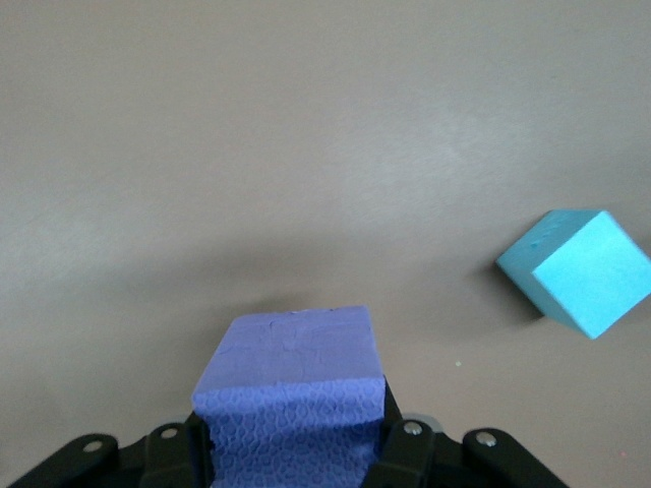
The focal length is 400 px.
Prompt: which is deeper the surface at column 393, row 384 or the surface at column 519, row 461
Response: The surface at column 393, row 384.

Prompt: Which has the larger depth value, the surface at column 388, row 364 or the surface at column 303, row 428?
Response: The surface at column 388, row 364.

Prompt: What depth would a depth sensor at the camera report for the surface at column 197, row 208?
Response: 12.0 inches.

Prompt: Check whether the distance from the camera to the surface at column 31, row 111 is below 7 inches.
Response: No.

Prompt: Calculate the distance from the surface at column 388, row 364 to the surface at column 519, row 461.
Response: 8.6 inches.

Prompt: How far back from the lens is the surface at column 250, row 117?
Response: 11.7 inches.

